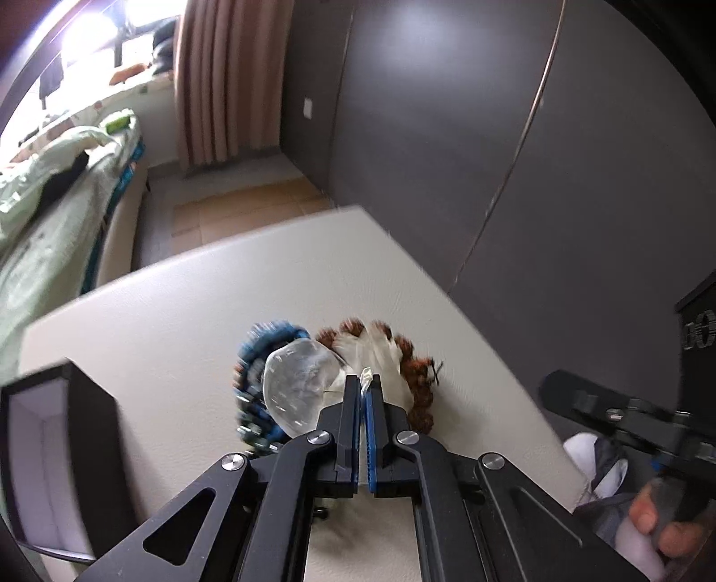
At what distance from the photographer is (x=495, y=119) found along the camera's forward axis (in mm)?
390

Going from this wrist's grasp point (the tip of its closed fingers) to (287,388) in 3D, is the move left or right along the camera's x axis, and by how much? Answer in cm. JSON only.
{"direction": "left", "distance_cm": 3.5}

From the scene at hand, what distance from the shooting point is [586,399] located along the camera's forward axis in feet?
0.256

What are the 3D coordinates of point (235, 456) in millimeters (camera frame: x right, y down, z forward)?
(-36, 42, 65)

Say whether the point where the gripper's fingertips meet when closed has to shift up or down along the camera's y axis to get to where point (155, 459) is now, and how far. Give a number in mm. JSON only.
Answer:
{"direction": "down", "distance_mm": 55}

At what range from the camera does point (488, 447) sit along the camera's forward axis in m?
0.148

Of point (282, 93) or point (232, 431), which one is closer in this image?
point (232, 431)

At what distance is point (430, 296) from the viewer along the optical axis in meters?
0.223

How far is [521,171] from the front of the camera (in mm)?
398

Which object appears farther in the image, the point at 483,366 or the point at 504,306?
the point at 504,306

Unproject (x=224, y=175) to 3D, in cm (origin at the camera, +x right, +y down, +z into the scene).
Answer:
(-70.6, -70.9, 118.5)

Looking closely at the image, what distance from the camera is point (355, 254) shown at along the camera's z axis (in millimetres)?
243

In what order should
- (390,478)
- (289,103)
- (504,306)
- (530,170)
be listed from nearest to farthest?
(390,478) < (530,170) < (504,306) < (289,103)

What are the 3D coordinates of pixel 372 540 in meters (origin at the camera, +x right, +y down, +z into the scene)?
(0.007, 0.123, 0.110)

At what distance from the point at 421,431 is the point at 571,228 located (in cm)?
44.3

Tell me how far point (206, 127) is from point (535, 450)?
1.599 meters

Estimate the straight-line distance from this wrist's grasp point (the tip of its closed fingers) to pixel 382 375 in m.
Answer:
0.013

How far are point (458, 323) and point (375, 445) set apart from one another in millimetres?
155

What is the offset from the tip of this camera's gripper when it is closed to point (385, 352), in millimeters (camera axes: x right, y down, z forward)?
(14, -13, 16)

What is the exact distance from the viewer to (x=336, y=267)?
0.229 meters

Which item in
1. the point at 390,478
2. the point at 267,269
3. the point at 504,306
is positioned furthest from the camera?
the point at 504,306

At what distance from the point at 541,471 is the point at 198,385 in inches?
9.34

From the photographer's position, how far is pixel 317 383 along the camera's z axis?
12.9cm

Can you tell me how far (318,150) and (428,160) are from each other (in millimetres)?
651

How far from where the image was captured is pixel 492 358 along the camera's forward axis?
191 millimetres

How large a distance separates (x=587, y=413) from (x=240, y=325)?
0.678 ft

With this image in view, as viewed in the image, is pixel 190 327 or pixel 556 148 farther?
pixel 556 148
